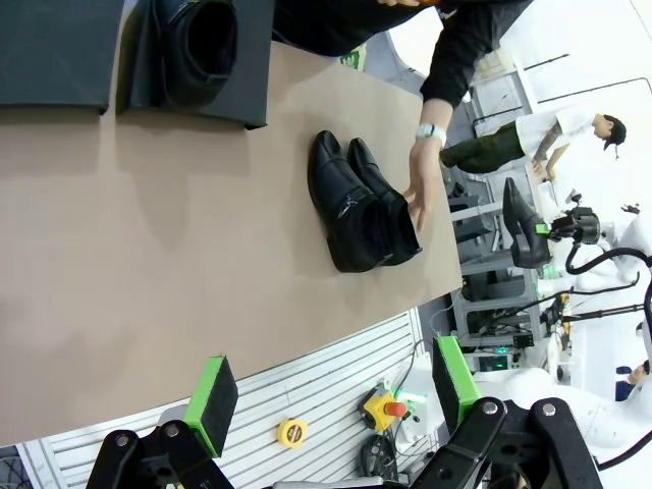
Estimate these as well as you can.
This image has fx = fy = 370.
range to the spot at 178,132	49 centimetres
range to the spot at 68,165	37 centimetres
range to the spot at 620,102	262 centimetres
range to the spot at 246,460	62 centimetres
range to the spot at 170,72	36 centimetres
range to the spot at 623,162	267 centimetres
